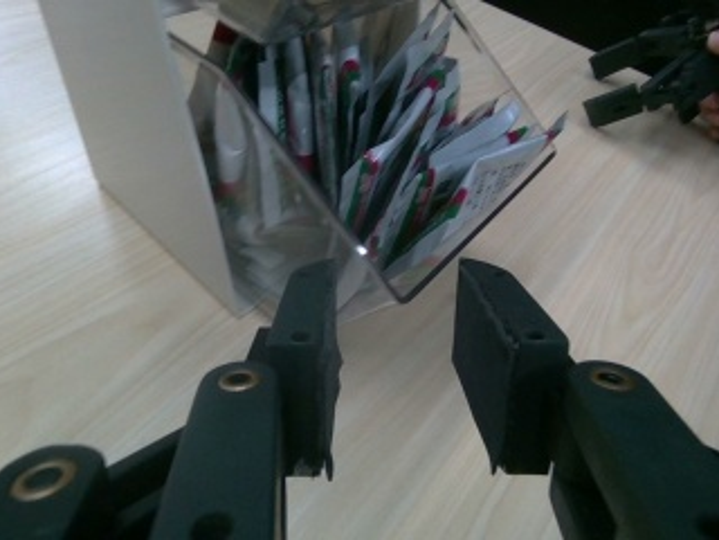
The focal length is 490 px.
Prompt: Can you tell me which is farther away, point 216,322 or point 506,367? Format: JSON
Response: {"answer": "point 216,322"}

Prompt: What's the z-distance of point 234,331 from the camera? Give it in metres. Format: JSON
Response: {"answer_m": 0.226}

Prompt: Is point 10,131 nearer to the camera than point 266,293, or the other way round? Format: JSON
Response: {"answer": "point 266,293"}

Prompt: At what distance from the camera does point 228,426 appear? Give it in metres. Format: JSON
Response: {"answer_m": 0.061}

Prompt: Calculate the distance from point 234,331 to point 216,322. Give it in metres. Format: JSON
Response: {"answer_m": 0.010}

